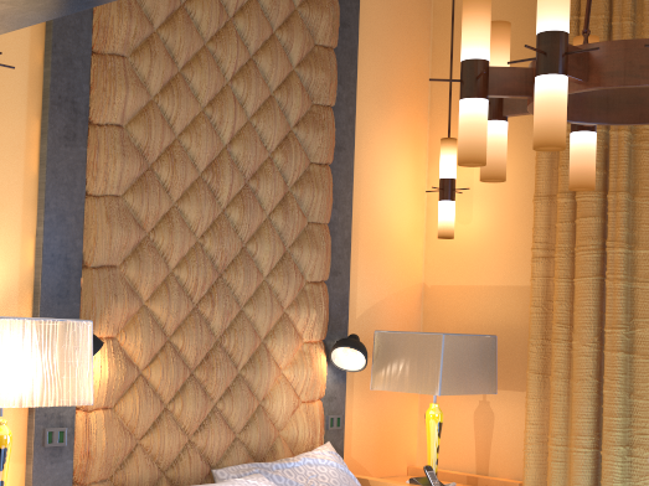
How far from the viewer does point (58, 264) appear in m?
4.30

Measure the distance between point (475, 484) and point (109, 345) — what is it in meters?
2.31

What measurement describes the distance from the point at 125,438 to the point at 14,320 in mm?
1125

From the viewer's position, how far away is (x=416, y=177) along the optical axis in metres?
6.21

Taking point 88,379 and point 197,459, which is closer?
point 88,379

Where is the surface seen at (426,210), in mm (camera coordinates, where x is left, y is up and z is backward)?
(-564, 182, -6265)

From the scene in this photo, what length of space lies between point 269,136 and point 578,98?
1817 mm

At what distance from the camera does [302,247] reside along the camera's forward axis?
17.5 feet

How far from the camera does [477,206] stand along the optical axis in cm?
605

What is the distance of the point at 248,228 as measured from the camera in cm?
507

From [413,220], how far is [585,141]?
2330 mm

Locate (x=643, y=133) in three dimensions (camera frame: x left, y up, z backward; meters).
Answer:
(-1.47, 0.50, -5.29)

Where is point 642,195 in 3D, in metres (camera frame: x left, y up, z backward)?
(-1.46, 0.22, -5.28)

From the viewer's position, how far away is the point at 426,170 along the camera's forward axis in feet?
20.6

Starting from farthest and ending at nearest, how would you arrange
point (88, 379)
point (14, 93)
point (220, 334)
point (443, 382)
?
point (443, 382) > point (220, 334) > point (14, 93) > point (88, 379)

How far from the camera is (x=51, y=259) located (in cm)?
428

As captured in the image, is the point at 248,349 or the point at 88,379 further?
the point at 248,349

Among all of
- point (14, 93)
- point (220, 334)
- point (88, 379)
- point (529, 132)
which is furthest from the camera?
point (529, 132)

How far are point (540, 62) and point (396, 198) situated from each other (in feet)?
9.84

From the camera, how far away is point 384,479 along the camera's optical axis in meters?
5.88

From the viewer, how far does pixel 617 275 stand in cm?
527

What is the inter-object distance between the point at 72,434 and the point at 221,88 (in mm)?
1704
